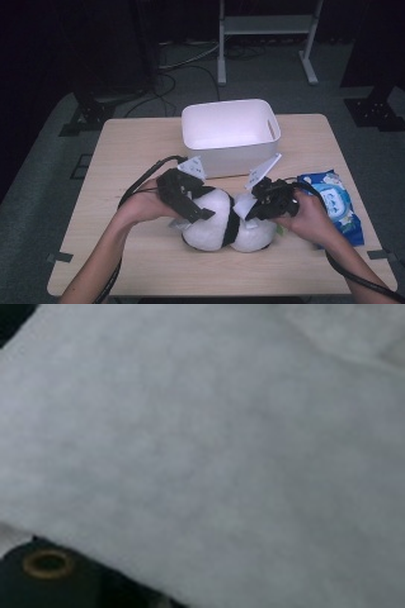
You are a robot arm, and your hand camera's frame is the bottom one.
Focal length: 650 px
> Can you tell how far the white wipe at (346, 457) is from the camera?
73 mm.
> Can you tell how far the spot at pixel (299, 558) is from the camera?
71 mm.
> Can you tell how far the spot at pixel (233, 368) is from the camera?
77 mm.
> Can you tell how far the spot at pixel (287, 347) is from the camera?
78 mm.
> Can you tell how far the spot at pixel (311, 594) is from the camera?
70 mm.
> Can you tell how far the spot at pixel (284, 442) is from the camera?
75 mm.
